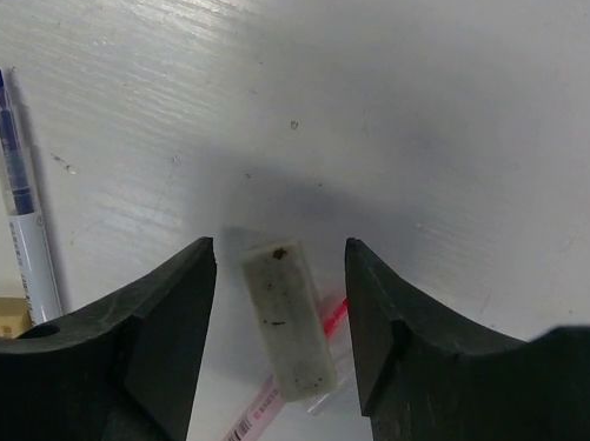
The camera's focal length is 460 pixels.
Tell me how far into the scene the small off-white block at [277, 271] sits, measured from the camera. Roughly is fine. Around 16 cm.
